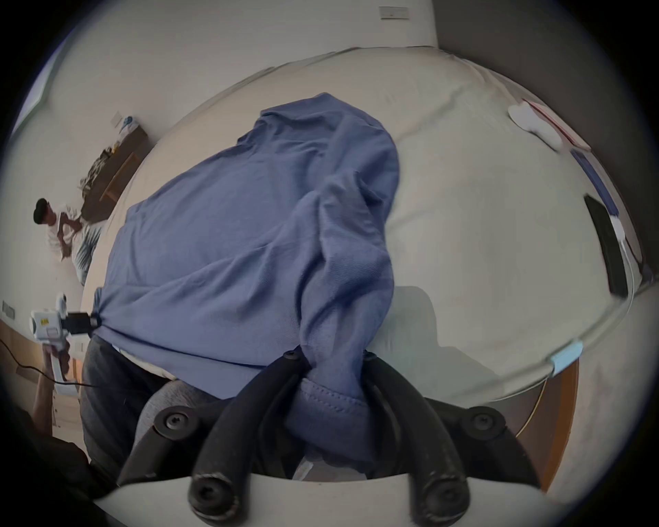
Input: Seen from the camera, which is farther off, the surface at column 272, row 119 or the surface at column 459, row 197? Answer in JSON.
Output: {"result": "surface at column 272, row 119"}
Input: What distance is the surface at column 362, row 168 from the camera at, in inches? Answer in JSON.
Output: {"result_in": 7}
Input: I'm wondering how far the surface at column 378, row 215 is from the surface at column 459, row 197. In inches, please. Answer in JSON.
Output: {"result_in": 3}
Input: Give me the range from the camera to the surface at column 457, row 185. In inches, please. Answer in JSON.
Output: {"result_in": 6}
